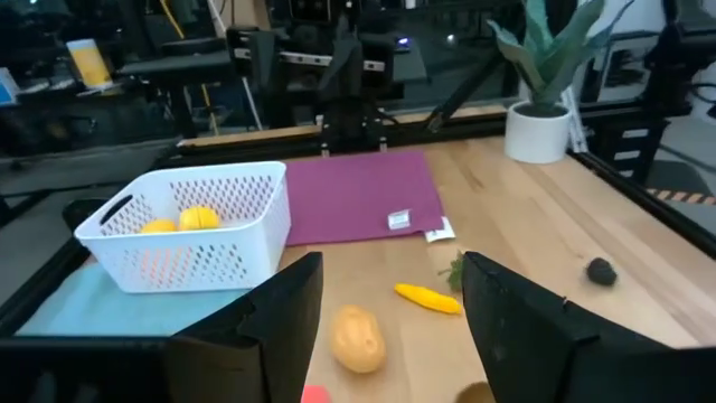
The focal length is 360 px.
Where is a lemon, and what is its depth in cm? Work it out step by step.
Pixel: (199, 217)
Opposite edges: (180, 218), (218, 218)
Span in the image = 218 - 180 = 38 px
Real span ≈ 4.3 cm
Distance = focal length · real span / span in the image = 360 · 4.3 / 38 = 40.7 cm
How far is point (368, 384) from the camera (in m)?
0.280
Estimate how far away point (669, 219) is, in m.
0.415
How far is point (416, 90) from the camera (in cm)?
90.3
